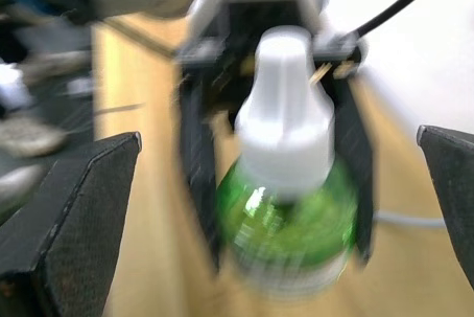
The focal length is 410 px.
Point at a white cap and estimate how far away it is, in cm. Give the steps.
Pixel: (286, 115)
Edges: (238, 114), (333, 111)
Size in the image = √((333 − 238)² + (114 − 111)²) = 95 px
True size ≈ 2.6 cm
Distance = focal length × true size ÷ size in the image = 410 × 2.6 ÷ 95 = 11.2 cm
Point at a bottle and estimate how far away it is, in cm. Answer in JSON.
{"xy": [286, 200], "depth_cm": 11.4}
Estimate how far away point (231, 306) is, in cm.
28.7
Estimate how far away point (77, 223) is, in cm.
6.7
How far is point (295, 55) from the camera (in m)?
0.098
